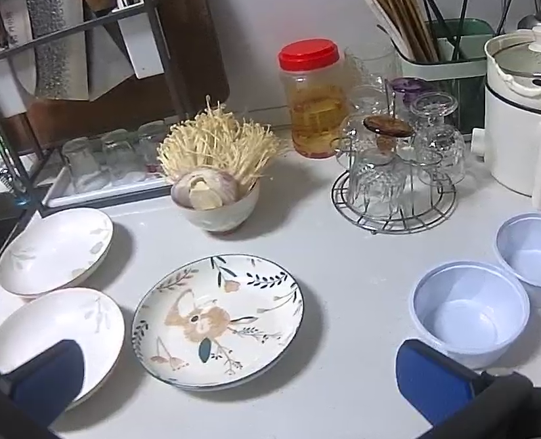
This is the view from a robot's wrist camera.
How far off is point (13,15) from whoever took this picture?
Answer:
Point (13,15) sits about 0.567 metres away.
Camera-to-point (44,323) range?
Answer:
Depth: 0.534 metres.
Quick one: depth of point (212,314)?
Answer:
Somewhere near 0.523 metres.
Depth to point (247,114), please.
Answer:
I'd estimate 0.834 metres.
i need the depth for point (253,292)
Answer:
About 0.538 metres from the camera.
